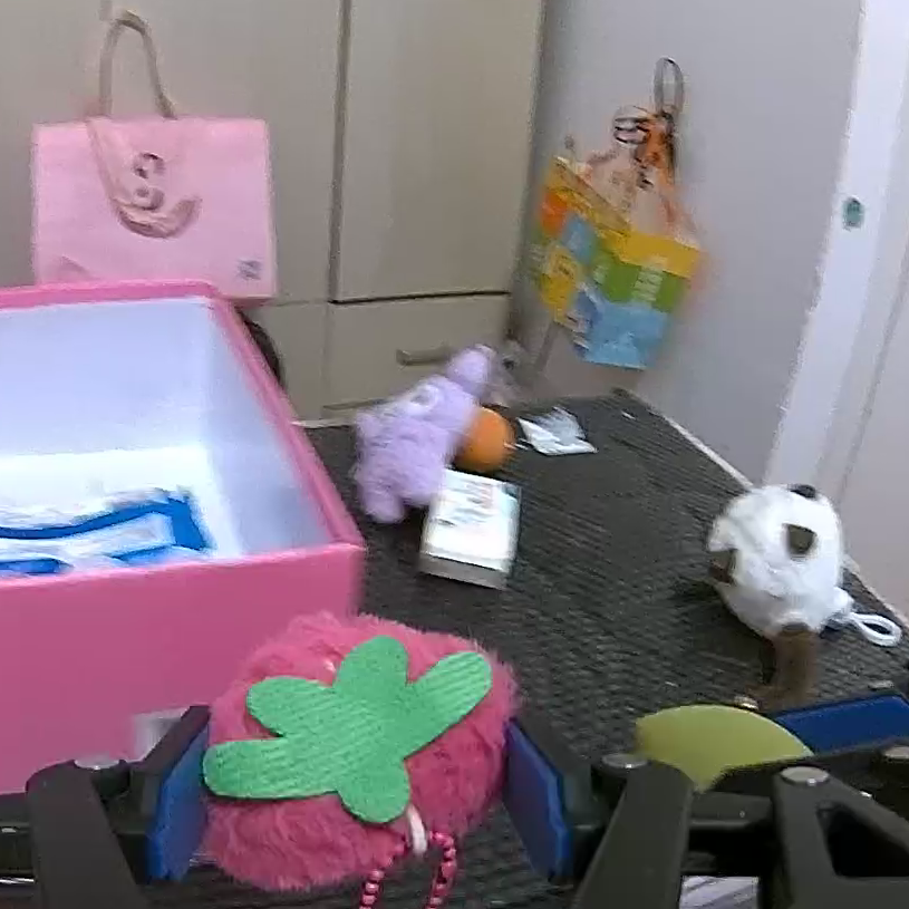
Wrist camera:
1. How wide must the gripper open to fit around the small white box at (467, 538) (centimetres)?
Close to 4.7 cm.
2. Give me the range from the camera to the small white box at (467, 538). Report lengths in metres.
It's roughly 0.419 m from the lens.
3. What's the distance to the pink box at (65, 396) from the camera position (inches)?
Its depth is about 18.6 in.
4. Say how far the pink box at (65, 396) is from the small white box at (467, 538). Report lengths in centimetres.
Somewhere around 25.0 cm.
